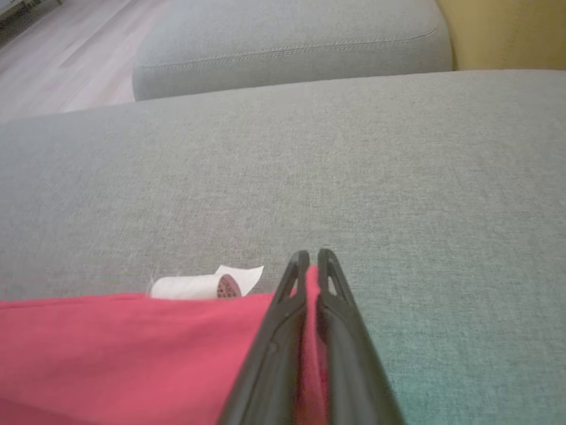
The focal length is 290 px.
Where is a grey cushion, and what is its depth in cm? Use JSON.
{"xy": [223, 45], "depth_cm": 46.2}
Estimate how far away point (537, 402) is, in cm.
12.7
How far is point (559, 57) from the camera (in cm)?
36.3
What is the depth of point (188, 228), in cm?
19.7
